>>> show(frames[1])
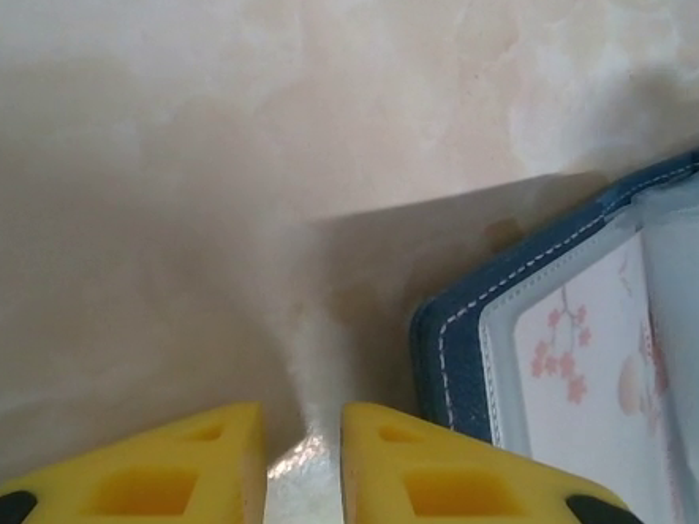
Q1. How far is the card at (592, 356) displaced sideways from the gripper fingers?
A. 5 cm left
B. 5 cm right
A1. B

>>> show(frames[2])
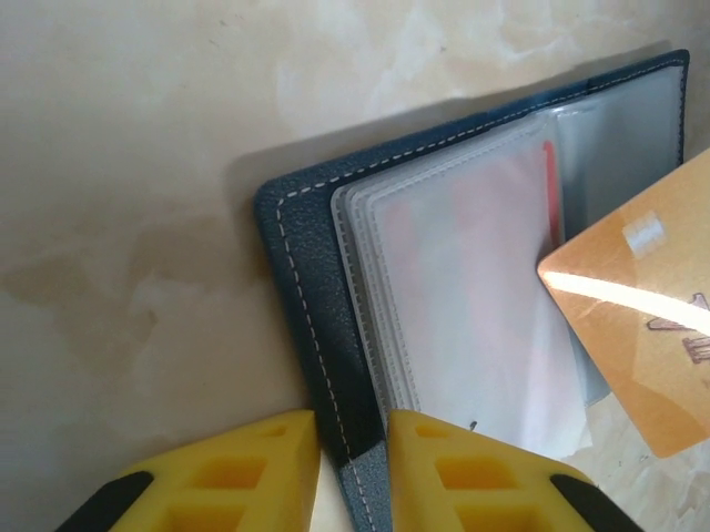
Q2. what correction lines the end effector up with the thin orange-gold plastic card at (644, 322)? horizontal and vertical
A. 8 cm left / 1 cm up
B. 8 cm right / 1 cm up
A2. B

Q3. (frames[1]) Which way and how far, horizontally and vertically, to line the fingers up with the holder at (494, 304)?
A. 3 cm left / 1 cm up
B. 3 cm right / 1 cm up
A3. B

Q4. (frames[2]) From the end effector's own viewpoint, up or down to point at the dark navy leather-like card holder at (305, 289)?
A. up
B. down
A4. A

